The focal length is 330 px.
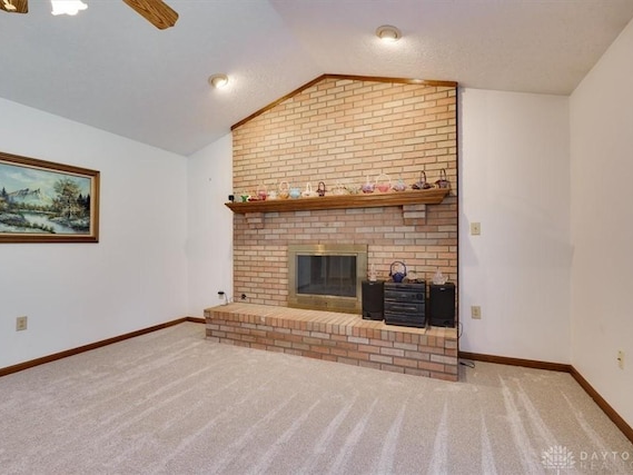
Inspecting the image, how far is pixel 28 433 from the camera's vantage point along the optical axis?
1.86m

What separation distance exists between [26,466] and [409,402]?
217cm

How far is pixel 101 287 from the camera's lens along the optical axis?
3.41 metres

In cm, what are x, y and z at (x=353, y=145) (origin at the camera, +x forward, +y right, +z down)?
(350, 38, -97)

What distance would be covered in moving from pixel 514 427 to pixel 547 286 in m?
1.39

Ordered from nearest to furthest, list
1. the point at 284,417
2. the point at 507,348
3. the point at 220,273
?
the point at 284,417 < the point at 507,348 < the point at 220,273

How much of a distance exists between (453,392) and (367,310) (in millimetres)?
978

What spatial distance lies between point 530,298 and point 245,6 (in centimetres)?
329

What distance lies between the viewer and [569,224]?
2.79 m

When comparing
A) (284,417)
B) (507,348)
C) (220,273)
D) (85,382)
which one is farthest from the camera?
(220,273)

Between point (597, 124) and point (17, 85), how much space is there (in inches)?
169

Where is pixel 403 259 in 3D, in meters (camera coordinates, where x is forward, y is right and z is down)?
(3.27, 0.85, 0.22)

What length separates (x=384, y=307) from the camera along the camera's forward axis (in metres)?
3.04

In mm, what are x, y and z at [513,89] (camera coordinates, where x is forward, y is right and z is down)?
(2917, 1706, -1284)

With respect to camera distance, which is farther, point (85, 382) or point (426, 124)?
point (426, 124)

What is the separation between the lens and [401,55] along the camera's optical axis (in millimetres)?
2771

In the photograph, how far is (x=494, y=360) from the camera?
9.89 feet

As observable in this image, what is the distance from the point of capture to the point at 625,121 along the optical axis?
196 cm

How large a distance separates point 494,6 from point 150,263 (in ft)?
13.2

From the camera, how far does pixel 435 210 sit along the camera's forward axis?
10.3 feet

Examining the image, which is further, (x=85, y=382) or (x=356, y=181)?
(x=356, y=181)

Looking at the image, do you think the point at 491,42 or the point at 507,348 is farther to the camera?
the point at 507,348

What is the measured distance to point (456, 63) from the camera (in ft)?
8.91
